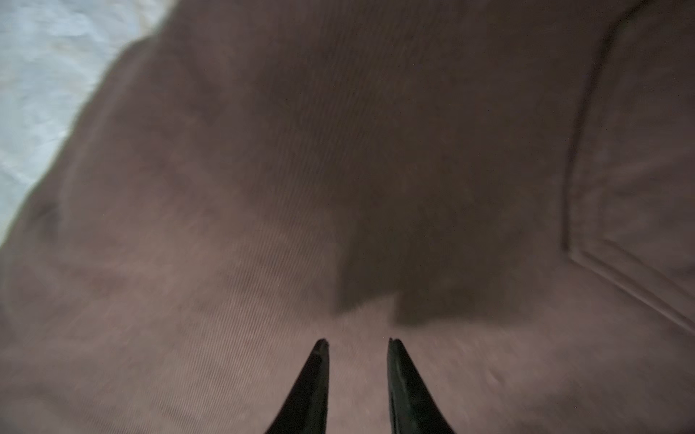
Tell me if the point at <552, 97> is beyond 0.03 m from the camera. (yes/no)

Yes

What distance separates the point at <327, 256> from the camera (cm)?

Roughly 10.6 cm from the viewpoint.

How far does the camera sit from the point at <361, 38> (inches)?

The depth is 3.2 in.

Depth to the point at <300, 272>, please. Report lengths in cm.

Its depth is about 10.9 cm.

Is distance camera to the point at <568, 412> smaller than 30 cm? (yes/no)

Yes

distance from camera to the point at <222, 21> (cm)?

Approximately 8.5 cm.

